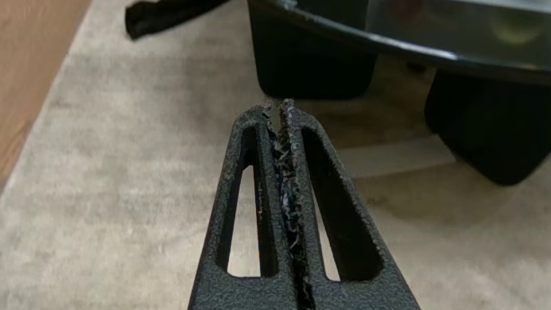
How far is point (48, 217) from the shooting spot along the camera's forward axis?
894 millimetres

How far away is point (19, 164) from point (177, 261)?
1.287 ft

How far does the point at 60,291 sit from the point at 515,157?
80.6cm

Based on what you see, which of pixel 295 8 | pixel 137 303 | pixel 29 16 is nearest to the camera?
pixel 295 8

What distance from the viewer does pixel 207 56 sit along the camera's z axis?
1264 millimetres

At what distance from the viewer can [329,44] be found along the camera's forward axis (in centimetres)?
105.3

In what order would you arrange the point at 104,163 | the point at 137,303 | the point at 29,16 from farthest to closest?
the point at 29,16 > the point at 104,163 > the point at 137,303

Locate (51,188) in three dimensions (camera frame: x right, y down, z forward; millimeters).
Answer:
(-418, 62, 938)

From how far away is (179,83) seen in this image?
1185mm

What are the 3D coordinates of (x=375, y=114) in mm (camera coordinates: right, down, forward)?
(212, -89, 1145)

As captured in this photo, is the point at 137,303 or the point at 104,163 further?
the point at 104,163

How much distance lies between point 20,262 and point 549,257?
88.4cm

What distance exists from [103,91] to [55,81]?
127mm

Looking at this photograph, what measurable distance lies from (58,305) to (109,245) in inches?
5.00

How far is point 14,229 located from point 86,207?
12.5cm

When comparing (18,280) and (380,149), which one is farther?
(380,149)

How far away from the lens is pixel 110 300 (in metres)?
0.79

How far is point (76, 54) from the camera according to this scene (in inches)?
48.68

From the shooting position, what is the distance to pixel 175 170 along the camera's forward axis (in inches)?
39.15

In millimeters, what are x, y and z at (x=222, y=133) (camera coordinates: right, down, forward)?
(-111, -47, 1068)

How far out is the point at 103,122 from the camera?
1.07m

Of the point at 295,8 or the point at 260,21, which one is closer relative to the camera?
the point at 295,8

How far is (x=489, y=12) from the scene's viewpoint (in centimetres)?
65.3
